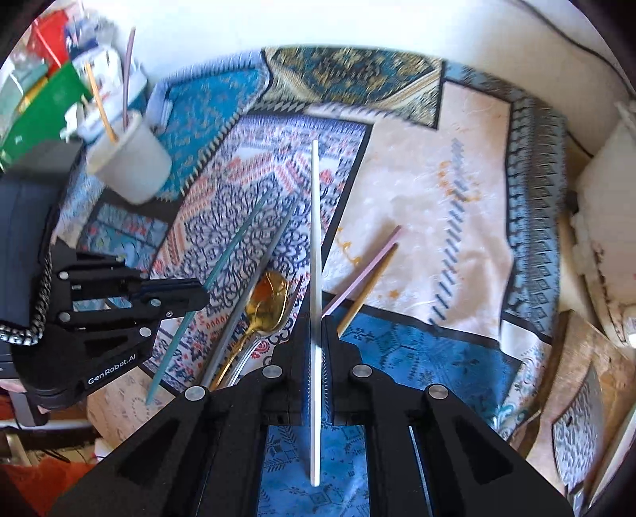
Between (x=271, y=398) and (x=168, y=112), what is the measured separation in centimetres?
45.2

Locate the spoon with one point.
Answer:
(268,298)

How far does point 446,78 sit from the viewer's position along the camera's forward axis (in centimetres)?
19.9

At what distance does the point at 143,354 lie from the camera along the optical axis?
0.330ft

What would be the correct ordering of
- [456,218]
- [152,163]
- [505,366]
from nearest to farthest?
[505,366], [456,218], [152,163]

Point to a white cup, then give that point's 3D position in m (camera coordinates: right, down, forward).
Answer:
(127, 163), at (-0.200, -0.108, 0.197)

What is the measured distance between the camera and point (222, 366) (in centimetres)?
18.1

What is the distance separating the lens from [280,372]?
7.8 cm

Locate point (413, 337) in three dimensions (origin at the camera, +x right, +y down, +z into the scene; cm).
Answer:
(7.6, 5.6, 16.5)

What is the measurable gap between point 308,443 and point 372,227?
0.182 meters

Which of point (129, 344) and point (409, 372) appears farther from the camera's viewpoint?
point (409, 372)

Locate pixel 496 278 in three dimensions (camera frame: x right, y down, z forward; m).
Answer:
(0.158, 0.013, 0.165)

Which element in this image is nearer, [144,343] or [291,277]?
[144,343]

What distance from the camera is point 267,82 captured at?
29.3 centimetres

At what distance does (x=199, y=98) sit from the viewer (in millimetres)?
320

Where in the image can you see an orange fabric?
(48,477)

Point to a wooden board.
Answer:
(571, 361)

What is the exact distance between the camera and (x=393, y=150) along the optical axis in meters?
0.222

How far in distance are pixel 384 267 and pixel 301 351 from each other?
11.8 centimetres

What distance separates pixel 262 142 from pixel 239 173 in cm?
4.9

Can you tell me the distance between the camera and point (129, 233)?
244mm

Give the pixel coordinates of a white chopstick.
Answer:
(315,223)
